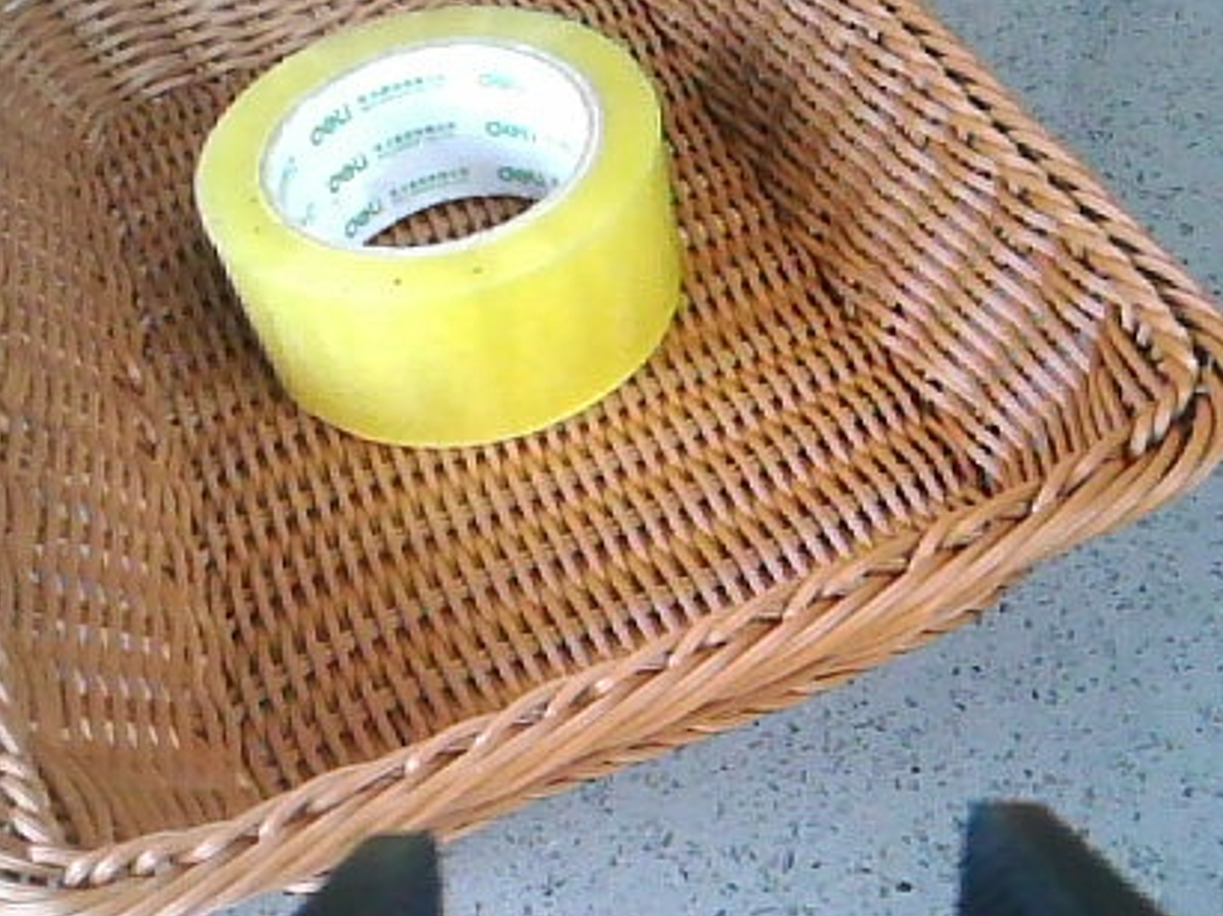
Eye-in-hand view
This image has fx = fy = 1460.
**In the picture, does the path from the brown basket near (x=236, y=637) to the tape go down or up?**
up

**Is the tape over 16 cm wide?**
no

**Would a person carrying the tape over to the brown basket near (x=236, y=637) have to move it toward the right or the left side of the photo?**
left

